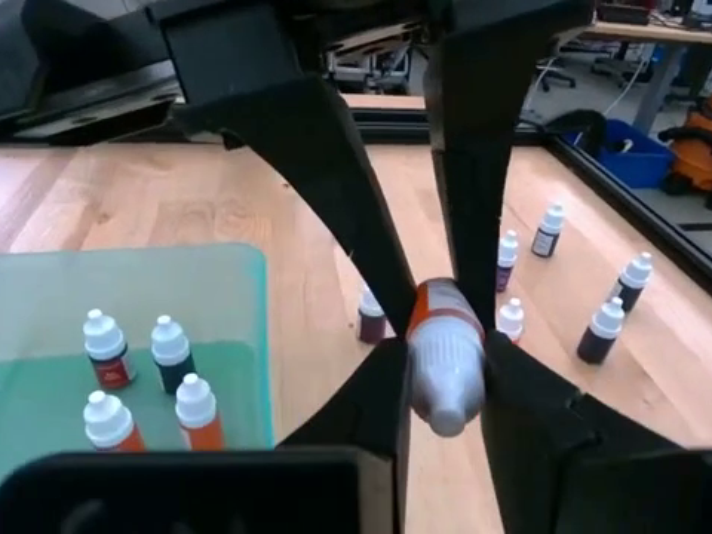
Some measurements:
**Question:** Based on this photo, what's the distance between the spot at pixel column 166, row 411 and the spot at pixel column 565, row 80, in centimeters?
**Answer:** Around 404.0 cm.

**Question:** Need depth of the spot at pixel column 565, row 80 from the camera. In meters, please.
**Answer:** Estimated at 3.580 m.

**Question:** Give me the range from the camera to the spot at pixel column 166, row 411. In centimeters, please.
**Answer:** Around 26.4 cm.

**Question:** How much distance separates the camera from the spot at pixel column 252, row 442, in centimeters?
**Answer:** Maybe 25.0 cm.

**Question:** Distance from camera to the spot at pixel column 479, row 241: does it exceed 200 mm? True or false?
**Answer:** False.

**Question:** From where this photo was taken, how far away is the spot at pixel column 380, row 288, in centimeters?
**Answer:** It's roughly 12.0 cm from the lens.

